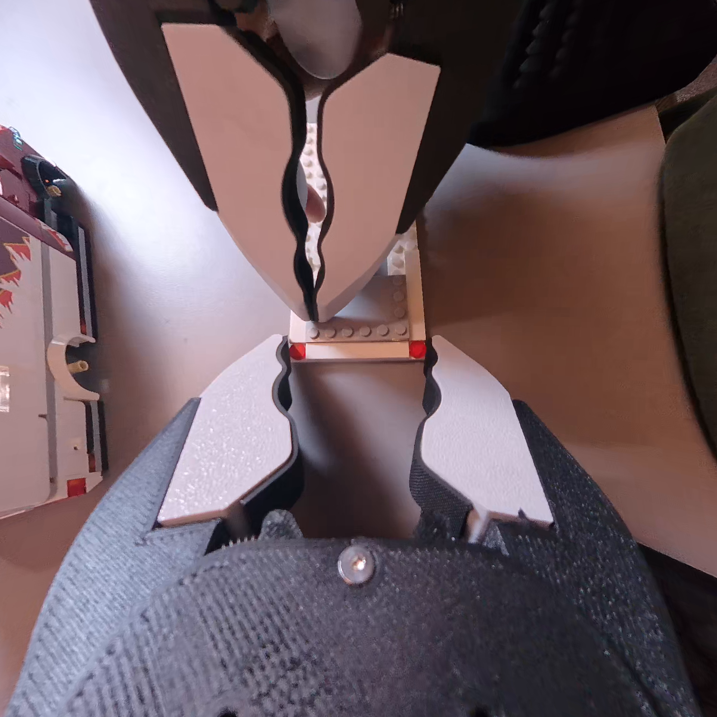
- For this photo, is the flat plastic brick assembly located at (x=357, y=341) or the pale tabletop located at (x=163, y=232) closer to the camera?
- the flat plastic brick assembly
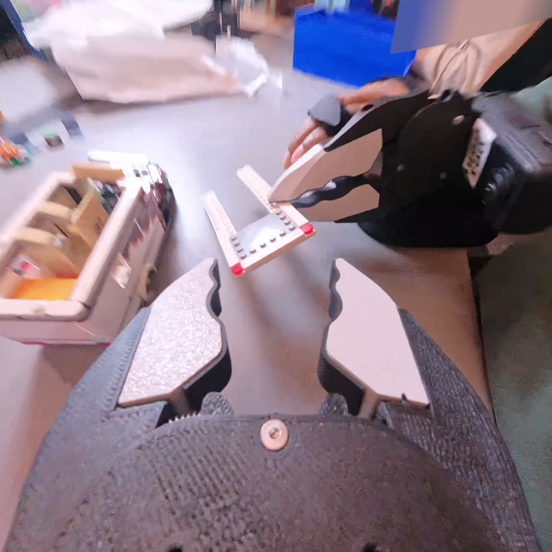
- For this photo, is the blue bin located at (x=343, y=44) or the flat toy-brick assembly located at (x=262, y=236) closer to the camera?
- the flat toy-brick assembly
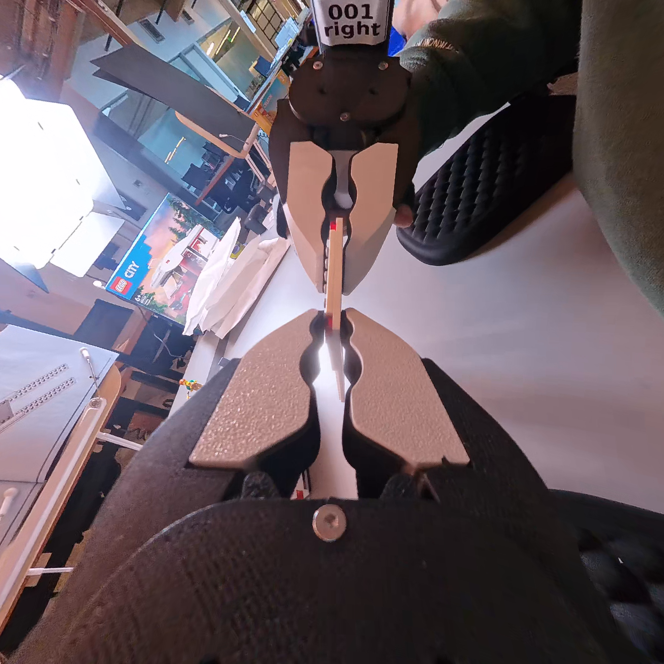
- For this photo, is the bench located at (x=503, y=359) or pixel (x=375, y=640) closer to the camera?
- pixel (x=375, y=640)
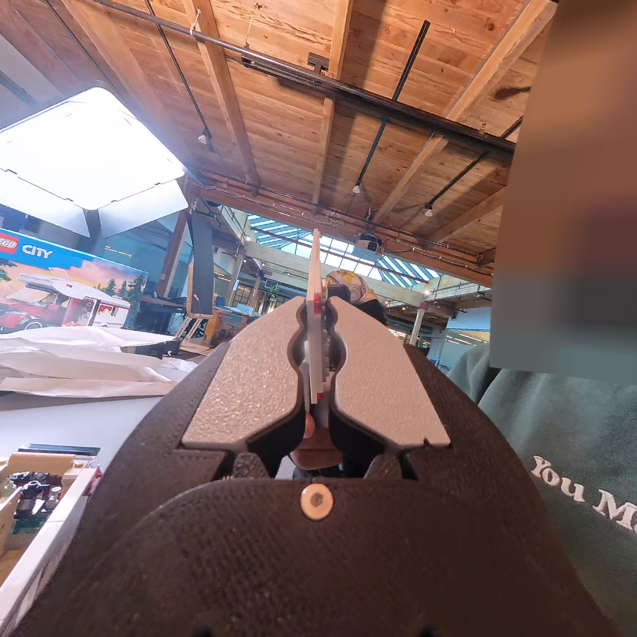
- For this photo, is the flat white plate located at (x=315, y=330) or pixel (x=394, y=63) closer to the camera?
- the flat white plate located at (x=315, y=330)
